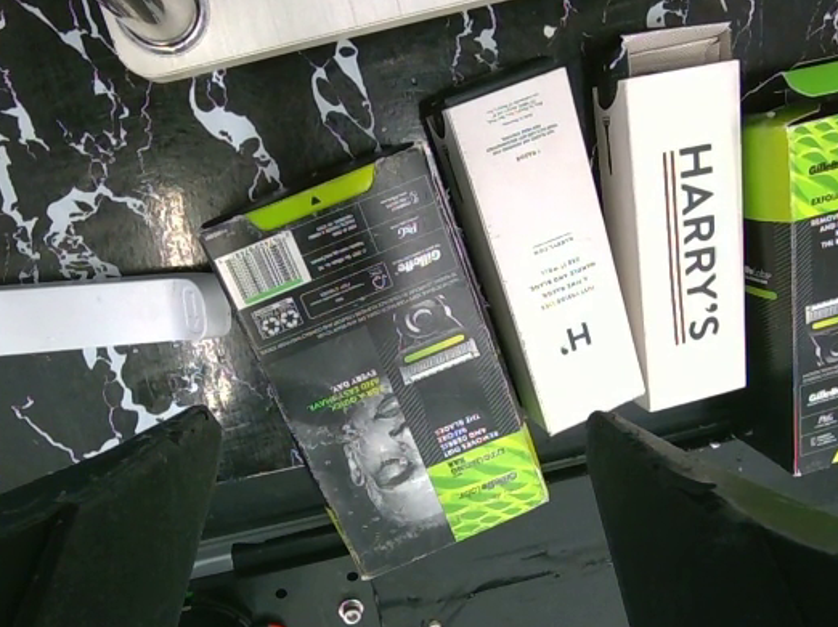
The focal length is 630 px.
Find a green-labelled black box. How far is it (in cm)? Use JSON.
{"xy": [835, 137], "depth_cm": 27.7}
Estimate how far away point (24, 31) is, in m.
0.261
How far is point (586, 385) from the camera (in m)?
0.311
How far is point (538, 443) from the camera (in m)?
0.371
